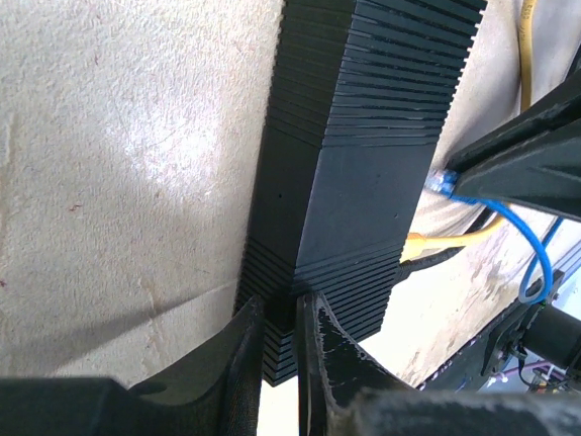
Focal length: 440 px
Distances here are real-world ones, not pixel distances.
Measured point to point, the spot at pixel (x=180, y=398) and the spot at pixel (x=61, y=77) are 0.08 m apart.
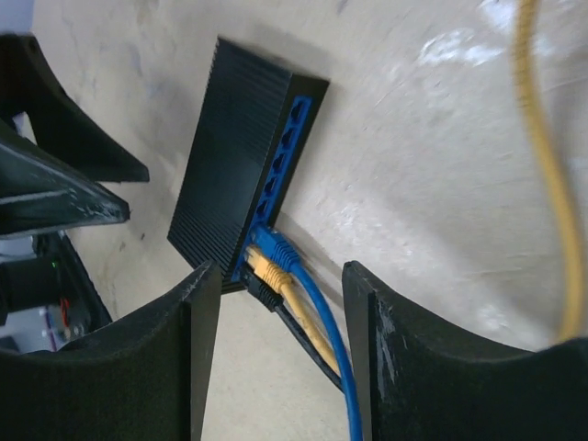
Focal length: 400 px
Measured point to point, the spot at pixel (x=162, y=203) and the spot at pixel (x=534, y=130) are 0.27 m apart.
